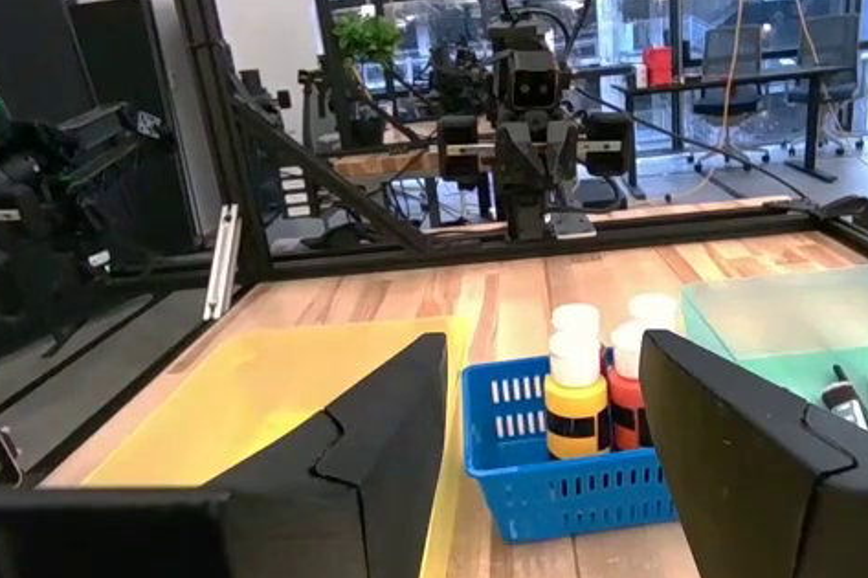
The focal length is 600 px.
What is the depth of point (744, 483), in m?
0.076
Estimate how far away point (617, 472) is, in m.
0.296
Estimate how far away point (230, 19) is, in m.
3.204
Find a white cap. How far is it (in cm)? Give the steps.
Location: (573, 347)
Edges: (574, 331), (574, 386)
Size in pixels = 386 - 331 = 55 px
Actual size ≈ 2.9 cm
Distance from the camera = focal length * actual size / size in pixels = 600 * 2.9 / 55 = 31.6 cm
